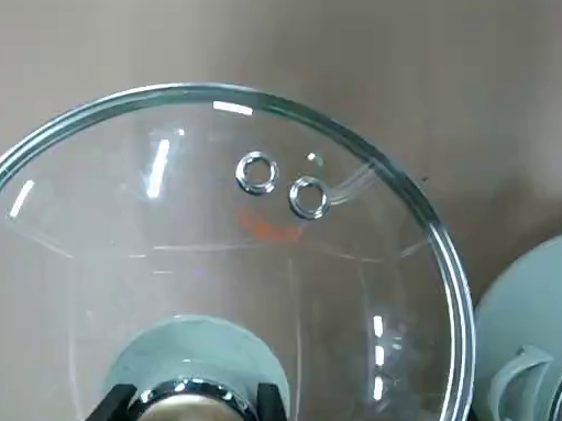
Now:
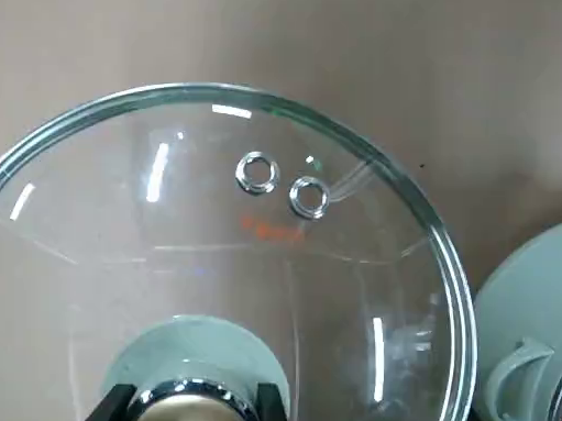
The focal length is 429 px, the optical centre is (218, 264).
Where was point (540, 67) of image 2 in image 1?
[538, 85]
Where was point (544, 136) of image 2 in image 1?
[543, 151]
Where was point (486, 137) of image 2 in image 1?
[487, 152]
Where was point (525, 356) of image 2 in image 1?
[525, 362]
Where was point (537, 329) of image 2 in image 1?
[537, 336]
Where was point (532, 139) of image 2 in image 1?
[532, 153]
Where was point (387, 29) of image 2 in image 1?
[392, 48]
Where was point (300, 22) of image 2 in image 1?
[309, 41]
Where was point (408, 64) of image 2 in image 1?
[412, 81]
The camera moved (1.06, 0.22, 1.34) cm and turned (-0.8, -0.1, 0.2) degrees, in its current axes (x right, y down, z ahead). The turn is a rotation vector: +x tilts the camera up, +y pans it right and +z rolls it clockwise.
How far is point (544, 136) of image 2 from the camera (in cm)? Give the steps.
Match in image 1: (543, 151)
Lens distortion: small
Without the rotation = (543, 151) rotated by (0.8, 0.1, -0.2) degrees = (545, 143)
Disparity in y = 143 - 136 = 7 px, too small to triangulate
Estimated depth: about 37.7 cm
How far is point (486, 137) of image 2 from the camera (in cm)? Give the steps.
Match in image 1: (487, 152)
Lens distortion: small
Without the rotation = (487, 152) rotated by (0.8, 0.1, -0.2) degrees = (489, 145)
Disparity in y = 145 - 137 = 8 px, too small to triangulate
Estimated depth: about 37.7 cm
